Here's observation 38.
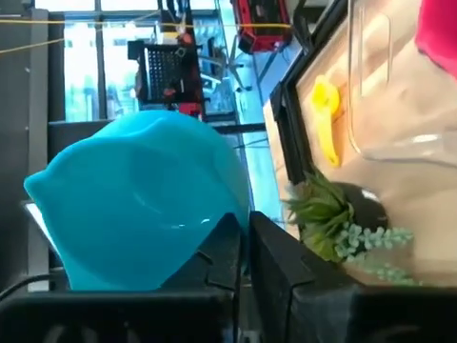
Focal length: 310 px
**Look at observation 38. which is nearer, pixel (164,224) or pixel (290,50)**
Pixel (164,224)

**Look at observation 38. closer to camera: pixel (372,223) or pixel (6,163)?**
Pixel (372,223)

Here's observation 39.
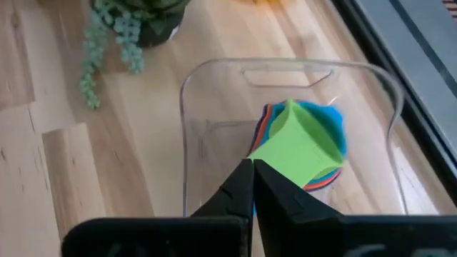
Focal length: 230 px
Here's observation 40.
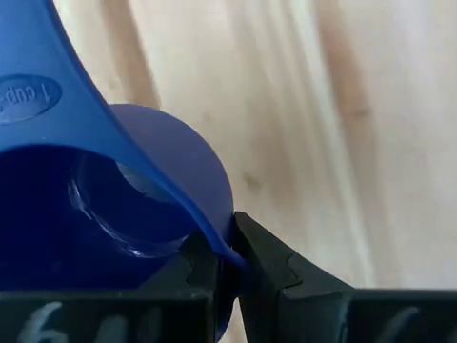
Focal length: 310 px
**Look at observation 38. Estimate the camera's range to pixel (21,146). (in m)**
Roughly 3.21 metres

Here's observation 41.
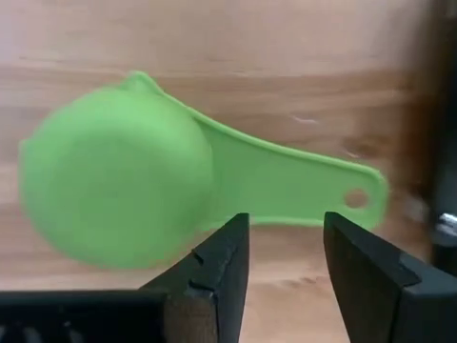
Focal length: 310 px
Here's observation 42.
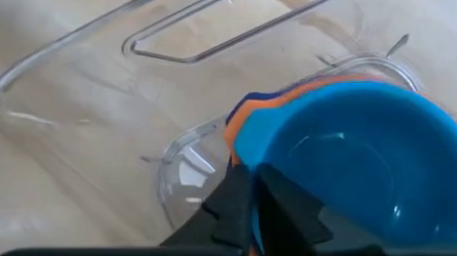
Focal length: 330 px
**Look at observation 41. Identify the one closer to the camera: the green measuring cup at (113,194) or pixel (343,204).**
The green measuring cup at (113,194)

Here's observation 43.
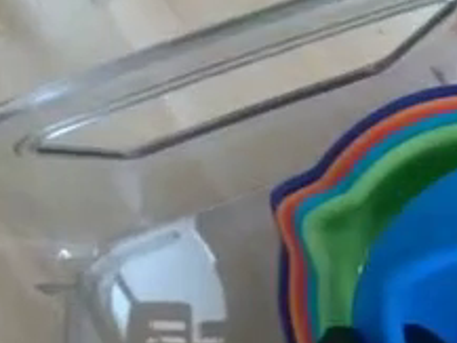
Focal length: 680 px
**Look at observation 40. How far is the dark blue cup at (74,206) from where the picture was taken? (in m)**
Roughly 0.12 metres

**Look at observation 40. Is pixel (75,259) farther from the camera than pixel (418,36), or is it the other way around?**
Pixel (418,36)

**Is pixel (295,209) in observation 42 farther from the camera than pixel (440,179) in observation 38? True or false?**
False

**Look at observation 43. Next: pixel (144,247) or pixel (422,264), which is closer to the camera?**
Pixel (422,264)

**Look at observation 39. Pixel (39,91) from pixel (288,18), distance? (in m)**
Roughly 0.32 metres

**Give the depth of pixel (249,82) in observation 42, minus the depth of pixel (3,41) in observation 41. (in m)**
0.06 metres

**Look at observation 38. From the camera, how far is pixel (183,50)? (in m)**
Roughly 2.24 metres

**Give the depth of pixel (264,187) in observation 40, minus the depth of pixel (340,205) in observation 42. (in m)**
0.04 metres

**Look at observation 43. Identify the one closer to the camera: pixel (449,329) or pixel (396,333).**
Pixel (396,333)

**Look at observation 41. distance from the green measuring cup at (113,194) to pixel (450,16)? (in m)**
Roughly 0.16 metres

